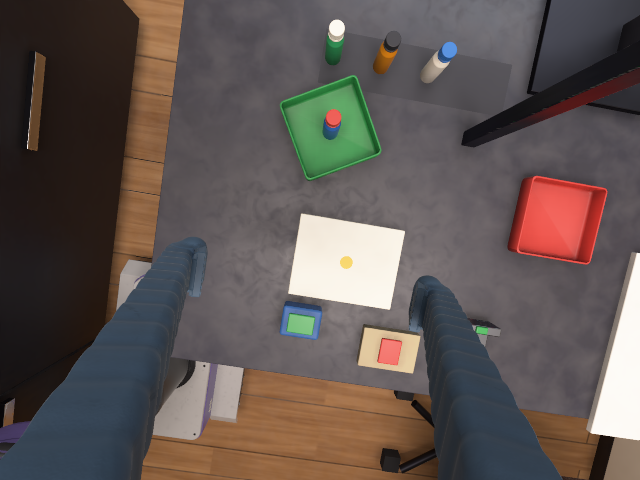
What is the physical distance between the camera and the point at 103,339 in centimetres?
10.3

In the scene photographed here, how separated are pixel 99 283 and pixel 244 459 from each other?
0.96m

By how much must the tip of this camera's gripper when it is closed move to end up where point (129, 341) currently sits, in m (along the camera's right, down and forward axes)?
(-0.054, -0.005, -0.195)

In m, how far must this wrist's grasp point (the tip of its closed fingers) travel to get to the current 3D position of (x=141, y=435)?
0.23

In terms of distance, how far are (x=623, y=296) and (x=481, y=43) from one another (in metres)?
0.51

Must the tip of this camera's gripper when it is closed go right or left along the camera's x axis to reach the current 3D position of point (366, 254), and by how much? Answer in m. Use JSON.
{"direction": "right", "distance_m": 0.089}

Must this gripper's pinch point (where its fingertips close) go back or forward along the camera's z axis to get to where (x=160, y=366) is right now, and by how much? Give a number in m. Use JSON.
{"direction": "back", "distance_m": 0.199}

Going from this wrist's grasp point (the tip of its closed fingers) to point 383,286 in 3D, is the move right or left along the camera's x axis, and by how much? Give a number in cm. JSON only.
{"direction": "right", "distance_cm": 11.9}

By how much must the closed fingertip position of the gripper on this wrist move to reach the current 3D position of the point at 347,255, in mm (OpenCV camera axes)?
(56, -12, 241)

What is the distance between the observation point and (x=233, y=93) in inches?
20.62

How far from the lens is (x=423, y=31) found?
1.715 ft

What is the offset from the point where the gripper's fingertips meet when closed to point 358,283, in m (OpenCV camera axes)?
(0.076, 0.036, 0.246)

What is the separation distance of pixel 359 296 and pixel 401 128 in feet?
0.97

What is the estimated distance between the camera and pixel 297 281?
1.782 ft

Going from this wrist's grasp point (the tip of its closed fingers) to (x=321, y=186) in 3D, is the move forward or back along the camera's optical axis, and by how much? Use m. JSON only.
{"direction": "forward", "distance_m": 0.241}

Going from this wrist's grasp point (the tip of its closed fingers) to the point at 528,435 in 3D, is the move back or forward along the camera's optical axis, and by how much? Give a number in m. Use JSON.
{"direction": "back", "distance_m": 0.210}

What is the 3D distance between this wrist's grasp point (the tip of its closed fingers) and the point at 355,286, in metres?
0.26

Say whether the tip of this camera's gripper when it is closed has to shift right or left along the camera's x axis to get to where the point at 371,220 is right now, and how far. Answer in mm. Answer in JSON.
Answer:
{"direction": "right", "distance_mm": 99}

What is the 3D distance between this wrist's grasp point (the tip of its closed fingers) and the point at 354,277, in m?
0.26

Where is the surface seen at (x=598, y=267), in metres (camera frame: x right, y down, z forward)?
(0.498, 0.049, 0.568)
